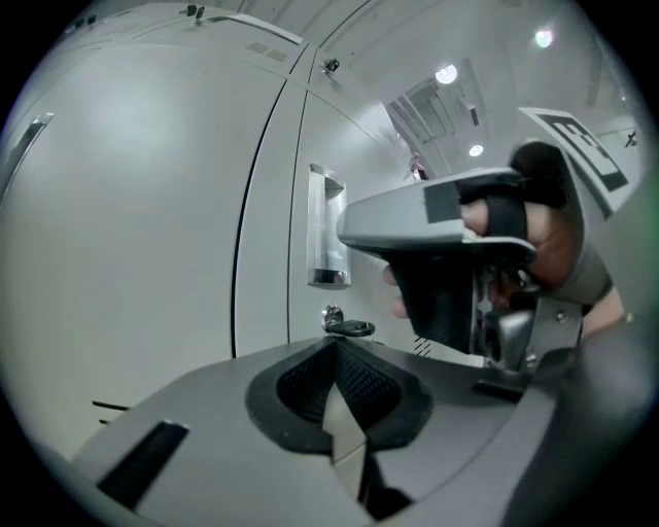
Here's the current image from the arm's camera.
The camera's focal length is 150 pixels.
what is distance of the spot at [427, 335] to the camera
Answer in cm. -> 9 centimeters
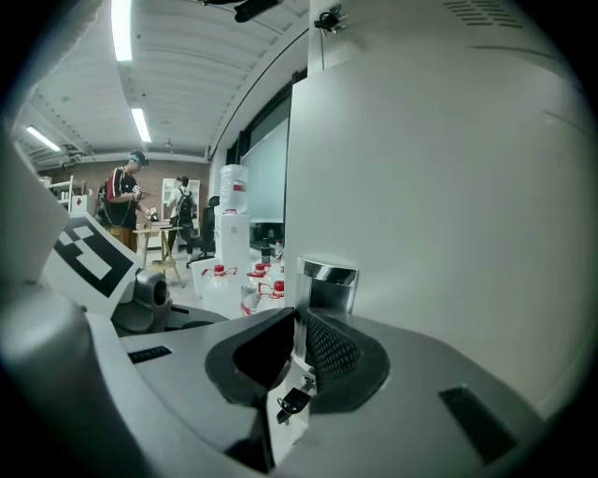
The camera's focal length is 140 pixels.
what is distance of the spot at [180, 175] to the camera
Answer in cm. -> 306 centimeters
